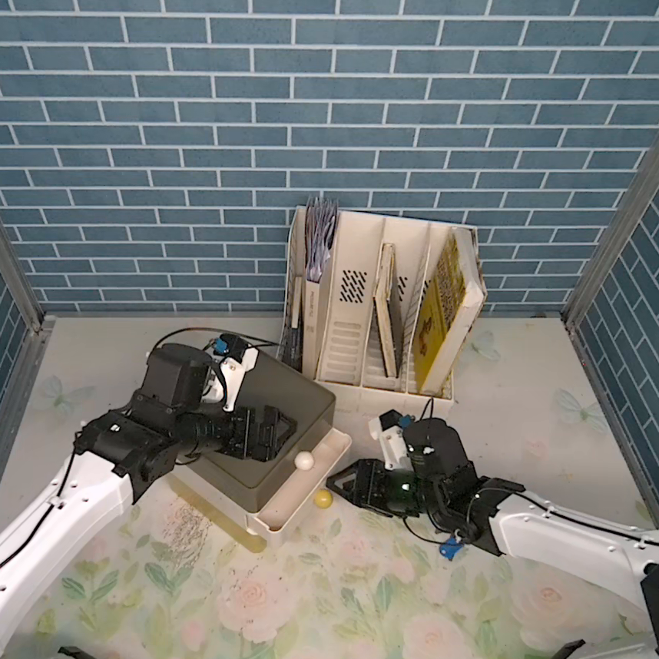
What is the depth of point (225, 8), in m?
0.809
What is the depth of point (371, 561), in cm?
89.5
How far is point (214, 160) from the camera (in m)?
0.989
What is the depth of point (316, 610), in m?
0.848
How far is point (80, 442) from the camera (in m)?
0.543
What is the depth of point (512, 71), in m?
0.878
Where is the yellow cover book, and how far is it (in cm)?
(455, 300), 92.1 cm
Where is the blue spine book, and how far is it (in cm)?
(302, 340), 94.6 cm
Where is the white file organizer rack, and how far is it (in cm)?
(374, 306), 99.7 cm
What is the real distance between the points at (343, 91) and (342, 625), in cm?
82.0
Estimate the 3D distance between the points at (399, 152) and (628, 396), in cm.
64.4
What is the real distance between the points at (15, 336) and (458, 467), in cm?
95.4
